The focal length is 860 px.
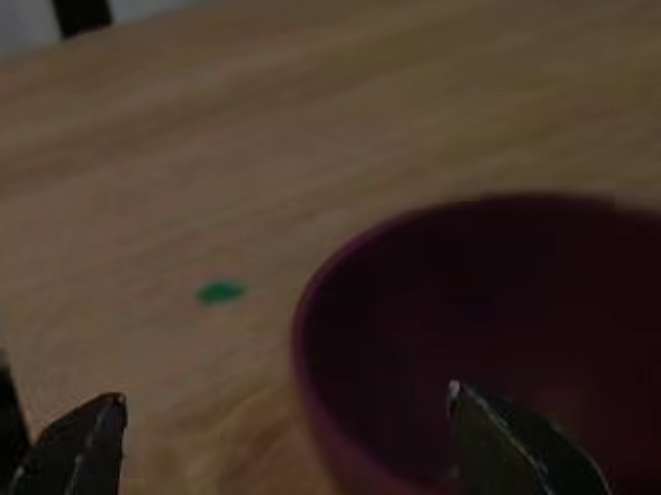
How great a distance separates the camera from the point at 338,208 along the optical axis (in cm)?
33.4

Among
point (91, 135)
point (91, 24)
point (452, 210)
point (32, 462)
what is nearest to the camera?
point (32, 462)

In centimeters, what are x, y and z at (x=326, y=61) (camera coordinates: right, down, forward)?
(-0.3, -9.2, 43.6)

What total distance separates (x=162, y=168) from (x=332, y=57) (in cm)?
12.1

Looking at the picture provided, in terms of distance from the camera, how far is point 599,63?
1.359 feet

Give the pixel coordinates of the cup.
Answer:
(567, 363)

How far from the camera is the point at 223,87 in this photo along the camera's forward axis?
1.381 feet

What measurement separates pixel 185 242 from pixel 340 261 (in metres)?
0.133

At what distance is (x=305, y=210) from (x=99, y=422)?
0.240 meters

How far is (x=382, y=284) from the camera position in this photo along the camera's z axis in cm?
20.9

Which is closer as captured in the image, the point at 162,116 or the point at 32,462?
the point at 32,462

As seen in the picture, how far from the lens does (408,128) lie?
14.90 inches

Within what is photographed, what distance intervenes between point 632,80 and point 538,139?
2.54 inches

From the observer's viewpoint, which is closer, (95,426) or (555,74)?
(95,426)

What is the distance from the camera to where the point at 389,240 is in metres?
0.207

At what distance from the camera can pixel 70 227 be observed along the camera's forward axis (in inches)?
13.10

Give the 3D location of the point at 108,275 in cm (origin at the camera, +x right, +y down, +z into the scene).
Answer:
(-8.1, 1.0, 30.6)

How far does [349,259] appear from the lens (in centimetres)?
20.1
